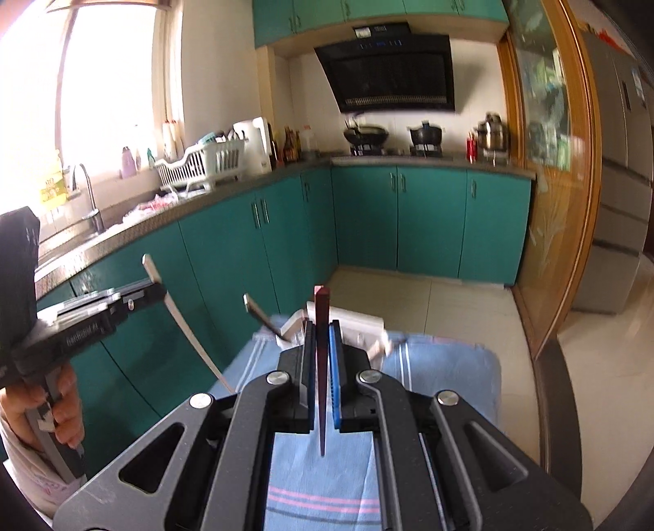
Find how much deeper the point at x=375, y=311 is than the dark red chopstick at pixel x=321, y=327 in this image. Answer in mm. 1234
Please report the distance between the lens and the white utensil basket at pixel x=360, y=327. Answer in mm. 341
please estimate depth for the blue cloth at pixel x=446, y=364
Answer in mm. 414
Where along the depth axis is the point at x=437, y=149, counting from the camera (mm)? 1372
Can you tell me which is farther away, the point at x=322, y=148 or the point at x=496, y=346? point at x=322, y=148
